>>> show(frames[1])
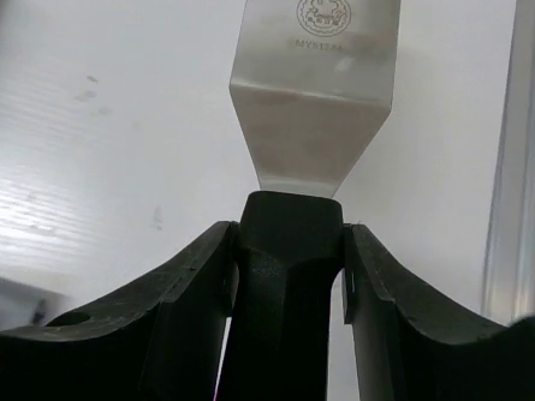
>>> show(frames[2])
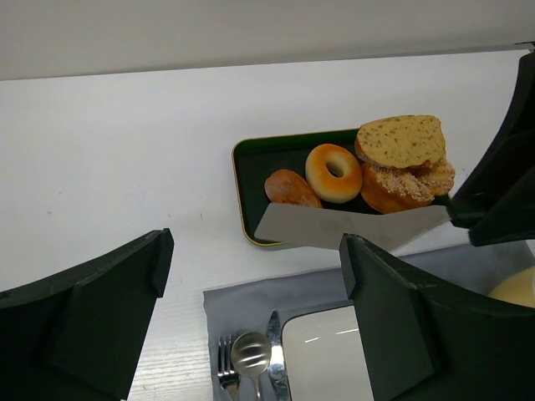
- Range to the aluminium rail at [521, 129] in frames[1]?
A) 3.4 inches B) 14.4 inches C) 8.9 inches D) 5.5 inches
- B)
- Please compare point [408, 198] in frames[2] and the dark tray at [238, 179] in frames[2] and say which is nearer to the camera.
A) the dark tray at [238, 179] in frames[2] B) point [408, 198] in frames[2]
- B)
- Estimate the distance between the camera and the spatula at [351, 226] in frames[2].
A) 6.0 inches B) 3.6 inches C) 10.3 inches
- C)
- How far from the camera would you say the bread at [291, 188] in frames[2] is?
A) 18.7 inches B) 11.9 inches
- A)
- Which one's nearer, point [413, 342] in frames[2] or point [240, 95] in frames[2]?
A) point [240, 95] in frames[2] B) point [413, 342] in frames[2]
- B)
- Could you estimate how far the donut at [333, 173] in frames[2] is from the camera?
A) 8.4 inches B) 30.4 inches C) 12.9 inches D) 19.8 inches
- D)
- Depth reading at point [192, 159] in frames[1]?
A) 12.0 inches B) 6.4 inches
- A)
